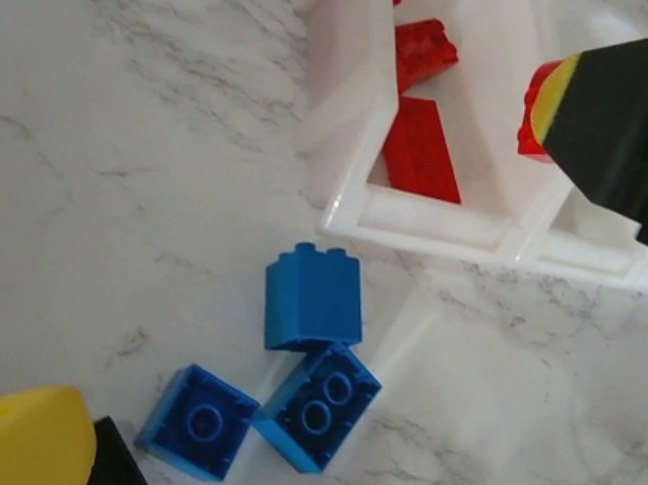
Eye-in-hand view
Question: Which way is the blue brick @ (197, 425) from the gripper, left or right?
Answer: Left, that's it.

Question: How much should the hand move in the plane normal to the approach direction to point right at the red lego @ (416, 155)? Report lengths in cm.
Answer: To center the red lego @ (416, 155) on the tool axis, the gripper moves 1.0 centimeters to the right and 5.1 centimeters down.

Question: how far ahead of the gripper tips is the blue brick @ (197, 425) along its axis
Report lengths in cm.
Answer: 8.8 centimeters from the fingertips.

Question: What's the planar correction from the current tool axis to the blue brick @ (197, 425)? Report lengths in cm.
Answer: It's 7.3 centimeters to the left and 9.7 centimeters down in the gripper's frame.

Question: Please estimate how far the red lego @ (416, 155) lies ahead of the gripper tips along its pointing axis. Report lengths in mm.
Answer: The red lego @ (416, 155) is 237 millimeters ahead.

